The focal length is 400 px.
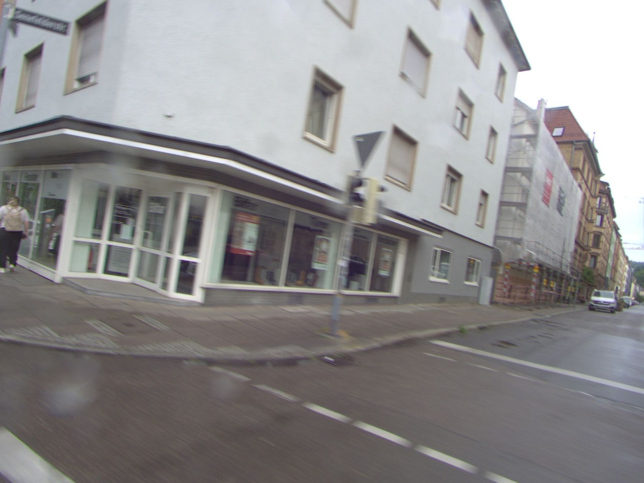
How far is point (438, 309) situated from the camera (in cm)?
1470

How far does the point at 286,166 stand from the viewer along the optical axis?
9.27 metres

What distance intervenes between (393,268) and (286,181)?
745 cm

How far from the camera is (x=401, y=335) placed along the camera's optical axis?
8.50 meters

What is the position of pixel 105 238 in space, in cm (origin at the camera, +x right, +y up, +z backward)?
(-478, 6, -859)

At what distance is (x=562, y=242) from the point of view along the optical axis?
3328cm

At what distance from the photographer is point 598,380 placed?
7233 mm

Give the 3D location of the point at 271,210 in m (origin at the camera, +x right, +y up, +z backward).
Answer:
(-1.14, 0.67, -8.87)

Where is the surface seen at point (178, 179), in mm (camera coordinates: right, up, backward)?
(-2757, 1131, -7534)

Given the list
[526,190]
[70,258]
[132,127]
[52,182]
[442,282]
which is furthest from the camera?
[526,190]

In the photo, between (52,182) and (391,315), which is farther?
(391,315)

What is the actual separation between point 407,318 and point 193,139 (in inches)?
286

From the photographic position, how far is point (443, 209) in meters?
16.5

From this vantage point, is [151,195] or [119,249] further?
[119,249]

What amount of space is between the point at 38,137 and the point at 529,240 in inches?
949

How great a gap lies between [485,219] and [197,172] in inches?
670

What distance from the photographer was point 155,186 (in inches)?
333

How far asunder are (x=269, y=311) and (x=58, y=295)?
3.98 metres

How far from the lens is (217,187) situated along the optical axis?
7720 millimetres

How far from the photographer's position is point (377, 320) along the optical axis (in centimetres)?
976

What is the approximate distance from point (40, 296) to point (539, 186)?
2568cm

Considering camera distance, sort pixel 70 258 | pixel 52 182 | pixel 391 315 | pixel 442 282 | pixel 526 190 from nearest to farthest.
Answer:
pixel 70 258, pixel 52 182, pixel 391 315, pixel 442 282, pixel 526 190

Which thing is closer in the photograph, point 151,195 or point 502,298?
point 151,195
